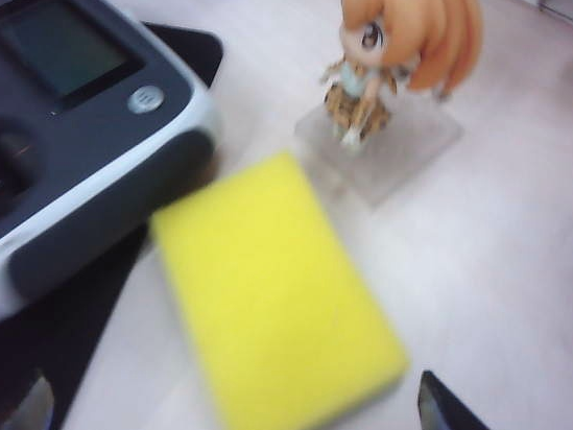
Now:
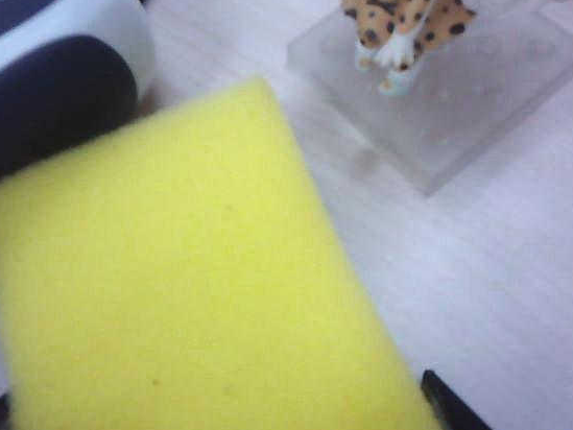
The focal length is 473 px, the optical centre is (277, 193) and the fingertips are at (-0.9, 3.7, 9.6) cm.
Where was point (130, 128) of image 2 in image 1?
[223, 179]
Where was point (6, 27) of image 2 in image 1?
[158, 128]
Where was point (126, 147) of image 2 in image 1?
[223, 190]
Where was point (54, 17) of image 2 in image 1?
[181, 120]
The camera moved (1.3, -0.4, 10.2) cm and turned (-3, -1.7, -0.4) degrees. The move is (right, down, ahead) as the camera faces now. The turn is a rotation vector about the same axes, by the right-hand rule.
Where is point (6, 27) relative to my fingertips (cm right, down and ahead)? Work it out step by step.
Same point in image 1: (158, 128)
Lens distortion: small
With the camera's turn undone = (158, 128) rotated by (3, 1.7, 0.4) degrees = (172, 102)
Disparity in x = 172 - 6 = 166 px
Pixels from centre = 172 - 277 = -105 px
Depth = (focal length × move right - pixels from centre × move ahead) / disparity = (473 × 1.3 - (-105) × 10.2) / 166 = (614.9 - (-1071)) / 166 = 1685.9 / 166 = 10.2 cm
Right of the camera = (x - centre x) × depth / focal length = (6 - 277) × 10.2 / 473 = -5.8 cm
Down from the camera = (y - centre y) × depth / focal length = (27 - 193) × 10.2 / 473 = -3.6 cm
From the fingertips = (right, down, depth) - fingertips = (-5.8, -3.6, 10.2) - (-0.9, 3.7, 9.6) = (-4.9, -7.3, 0.6) cm
Would closing now pinch that exact spot? no
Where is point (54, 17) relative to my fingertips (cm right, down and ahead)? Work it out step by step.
Same point in image 1: (181, 120)
Lens distortion: small
With the camera's turn undone = (181, 120) rotated by (3, 1.7, 0.4) degrees = (195, 94)
Disparity in x = 195 - 54 = 141 px
Pixels from centre = 195 - 277 = -82 px
Depth = (focal length × move right - pixels from centre × move ahead) / disparity = (473 × 1.3 - (-82) × 10.2) / 141 = (614.9 - (-836.4)) / 141 = 1451.3 / 141 = 10.3 cm
Right of the camera = (x - centre x) × depth / focal length = (54 - 277) × 10.3 / 473 = -4.9 cm
Down from the camera = (y - centre y) × depth / focal length = (17 - 193) × 10.3 / 473 = -3.8 cm
From the fingertips = (right, down, depth) - fingertips = (-4.9, -3.8, 10.3) - (-0.9, 3.7, 9.6) = (-4.0, -7.5, 0.7) cm
Would closing now pinch that exact spot? no
